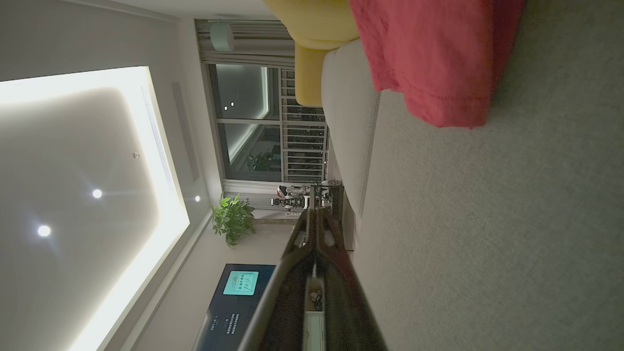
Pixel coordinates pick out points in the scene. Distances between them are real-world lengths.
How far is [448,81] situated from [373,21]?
0.356 ft

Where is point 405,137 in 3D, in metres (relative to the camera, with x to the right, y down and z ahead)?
(0.118, -0.074, 0.306)

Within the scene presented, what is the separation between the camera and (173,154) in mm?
3450

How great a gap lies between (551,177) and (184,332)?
328.2 centimetres

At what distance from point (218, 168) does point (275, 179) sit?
106.5 centimetres

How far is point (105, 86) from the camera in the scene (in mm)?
2231

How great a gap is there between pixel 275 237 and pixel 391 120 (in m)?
3.754

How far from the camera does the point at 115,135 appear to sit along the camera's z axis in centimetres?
242.3

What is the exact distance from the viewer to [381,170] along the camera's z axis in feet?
1.313

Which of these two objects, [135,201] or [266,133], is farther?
[266,133]

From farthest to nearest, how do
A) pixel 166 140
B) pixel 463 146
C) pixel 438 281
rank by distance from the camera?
pixel 166 140, pixel 438 281, pixel 463 146

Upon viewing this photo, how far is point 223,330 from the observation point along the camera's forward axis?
8.421ft

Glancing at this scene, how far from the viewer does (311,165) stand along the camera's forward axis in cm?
454.1

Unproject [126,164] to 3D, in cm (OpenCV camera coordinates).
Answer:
(-205.8, -34.4, 260.8)

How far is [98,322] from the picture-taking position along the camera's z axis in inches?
92.11

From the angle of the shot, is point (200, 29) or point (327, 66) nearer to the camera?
point (327, 66)

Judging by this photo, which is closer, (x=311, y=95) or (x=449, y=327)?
(x=449, y=327)

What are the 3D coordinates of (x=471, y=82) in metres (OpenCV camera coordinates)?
(0.097, -0.069, 0.144)

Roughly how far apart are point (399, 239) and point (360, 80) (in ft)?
1.866

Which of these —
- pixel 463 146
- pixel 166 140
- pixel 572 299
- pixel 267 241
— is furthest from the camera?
pixel 267 241

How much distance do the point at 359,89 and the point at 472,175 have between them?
0.610 m

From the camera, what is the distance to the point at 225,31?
9.177 ft

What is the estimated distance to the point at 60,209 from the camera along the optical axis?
1915 millimetres
